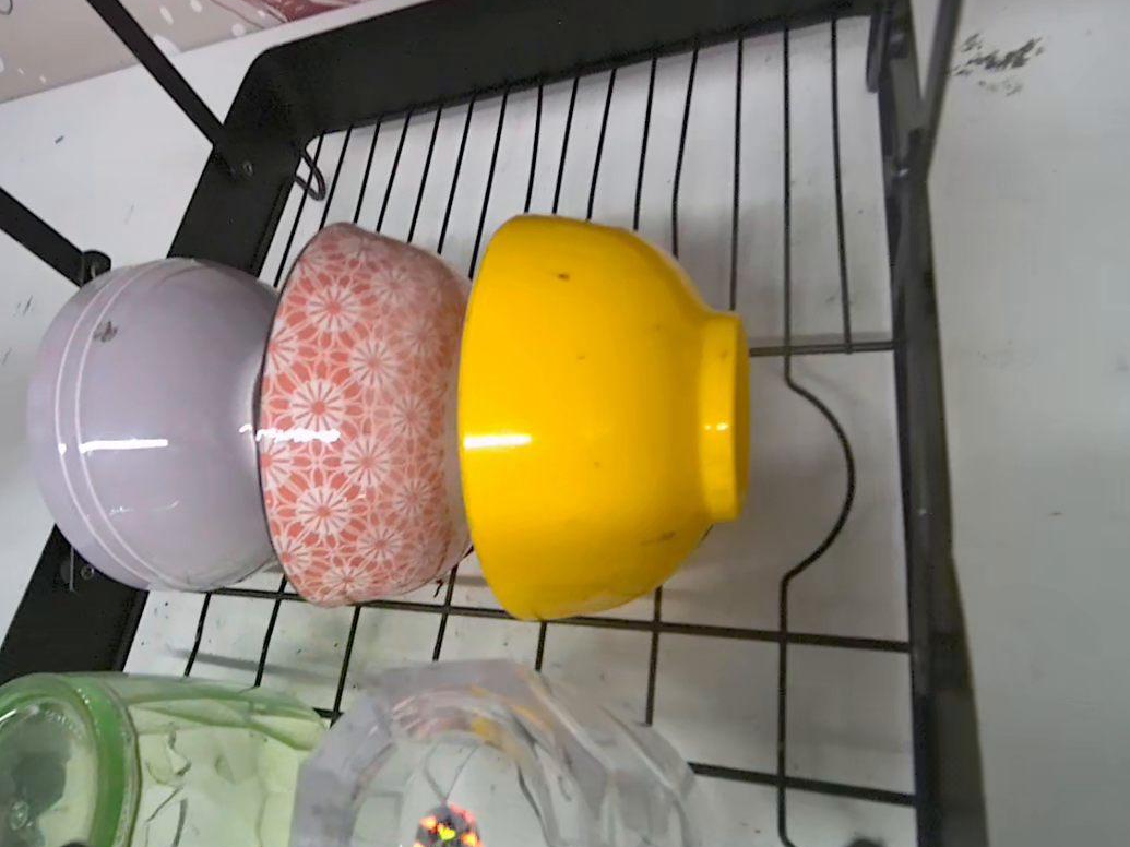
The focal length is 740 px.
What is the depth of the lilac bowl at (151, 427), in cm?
23.0
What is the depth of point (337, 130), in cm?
39.5
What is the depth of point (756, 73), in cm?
31.3
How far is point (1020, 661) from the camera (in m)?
0.204
